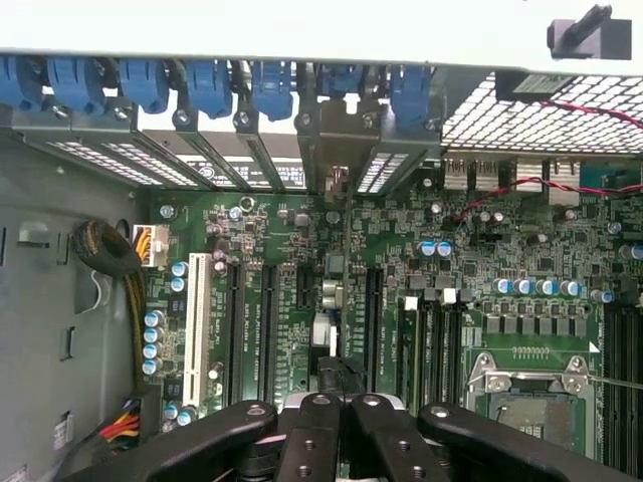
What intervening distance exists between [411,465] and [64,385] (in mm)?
167

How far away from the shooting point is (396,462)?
0.077m

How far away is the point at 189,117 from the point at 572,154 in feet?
0.610

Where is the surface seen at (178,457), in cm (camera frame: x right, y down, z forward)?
(-2.9, 4.3, 8.0)

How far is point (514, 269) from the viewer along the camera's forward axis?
0.236 m

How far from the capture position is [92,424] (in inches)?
7.76

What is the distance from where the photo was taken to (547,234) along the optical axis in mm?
236

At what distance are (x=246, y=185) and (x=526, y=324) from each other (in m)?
0.181

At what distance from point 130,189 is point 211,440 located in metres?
0.180

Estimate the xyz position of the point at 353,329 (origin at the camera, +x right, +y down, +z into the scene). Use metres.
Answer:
(0.019, 0.050, 0.234)

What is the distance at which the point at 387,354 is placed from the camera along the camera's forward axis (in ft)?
0.767

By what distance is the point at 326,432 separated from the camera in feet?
0.294

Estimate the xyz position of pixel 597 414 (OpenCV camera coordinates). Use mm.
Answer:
(164, 100, 232)

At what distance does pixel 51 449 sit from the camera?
0.555ft

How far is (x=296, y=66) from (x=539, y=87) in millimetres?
69

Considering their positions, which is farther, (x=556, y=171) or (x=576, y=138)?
(x=556, y=171)

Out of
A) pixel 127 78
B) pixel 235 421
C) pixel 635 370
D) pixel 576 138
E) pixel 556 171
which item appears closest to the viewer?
pixel 235 421

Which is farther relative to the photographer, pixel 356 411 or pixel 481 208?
pixel 481 208

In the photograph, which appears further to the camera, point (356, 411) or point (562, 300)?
point (562, 300)

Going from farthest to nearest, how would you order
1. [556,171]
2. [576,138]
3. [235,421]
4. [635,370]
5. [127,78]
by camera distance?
[635,370], [556,171], [576,138], [127,78], [235,421]

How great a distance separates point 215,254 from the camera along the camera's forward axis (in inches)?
8.95

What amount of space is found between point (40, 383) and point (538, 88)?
0.207 m

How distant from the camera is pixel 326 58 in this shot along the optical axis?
8.9 centimetres
